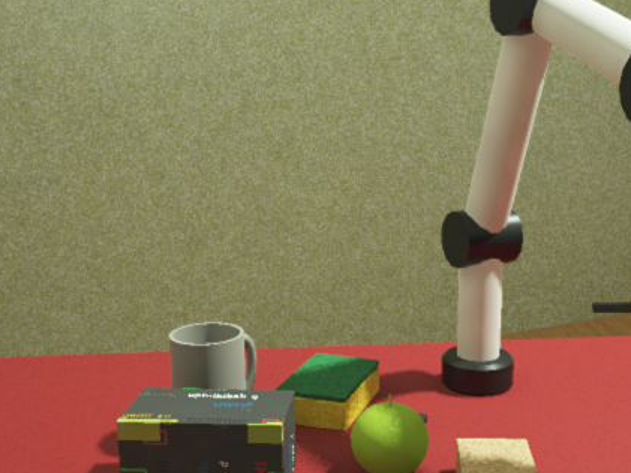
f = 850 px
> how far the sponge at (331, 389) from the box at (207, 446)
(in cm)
Around 18.1 cm.
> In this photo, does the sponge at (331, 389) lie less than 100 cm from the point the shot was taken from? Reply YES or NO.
YES.
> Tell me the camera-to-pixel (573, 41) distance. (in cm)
Around 69.3 cm.
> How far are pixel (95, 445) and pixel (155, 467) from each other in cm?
Around 13.8 cm.
